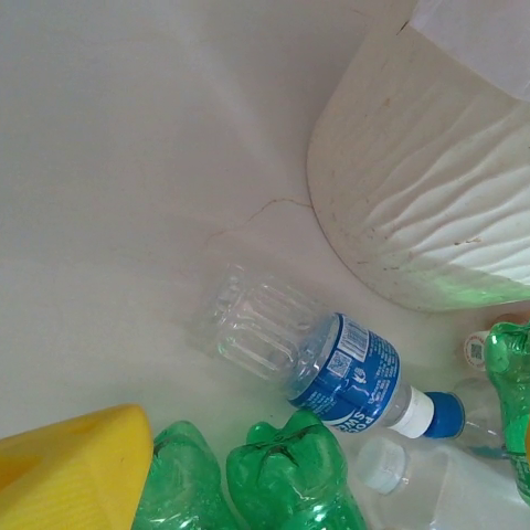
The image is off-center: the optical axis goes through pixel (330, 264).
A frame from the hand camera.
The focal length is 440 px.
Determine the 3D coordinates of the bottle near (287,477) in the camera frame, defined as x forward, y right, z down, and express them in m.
(0.221, -0.022, 0.109)
